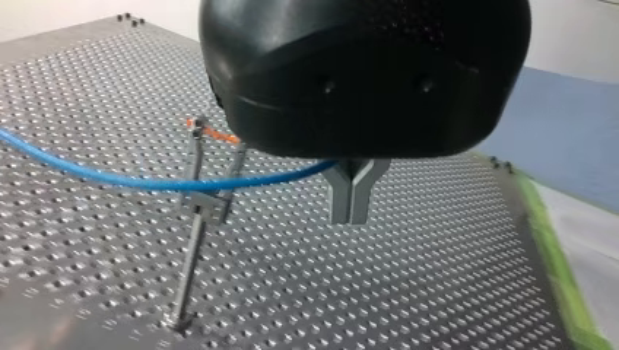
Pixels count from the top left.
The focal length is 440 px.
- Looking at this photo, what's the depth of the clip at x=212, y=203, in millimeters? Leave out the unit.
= 275
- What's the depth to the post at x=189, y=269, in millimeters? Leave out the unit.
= 307
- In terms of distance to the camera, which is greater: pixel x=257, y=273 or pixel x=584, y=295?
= pixel x=584, y=295
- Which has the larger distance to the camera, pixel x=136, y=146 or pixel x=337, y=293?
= pixel x=136, y=146
